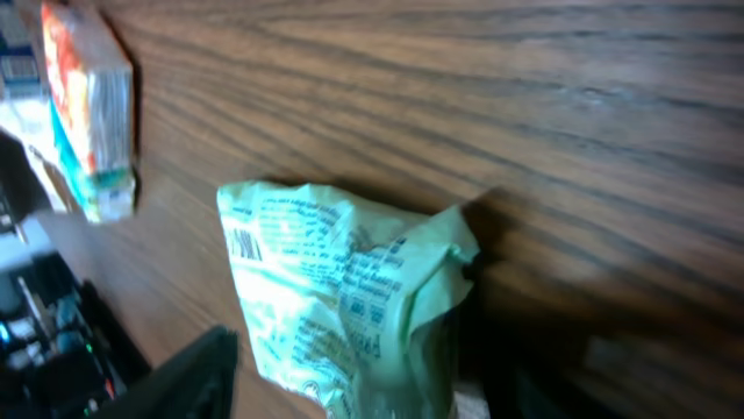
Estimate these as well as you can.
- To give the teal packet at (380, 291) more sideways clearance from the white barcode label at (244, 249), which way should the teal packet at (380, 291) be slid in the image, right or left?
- Right.
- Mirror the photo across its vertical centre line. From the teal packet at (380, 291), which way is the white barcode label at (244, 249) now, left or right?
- Right.
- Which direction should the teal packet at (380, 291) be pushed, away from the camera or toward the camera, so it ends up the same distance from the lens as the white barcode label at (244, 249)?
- Away from the camera.
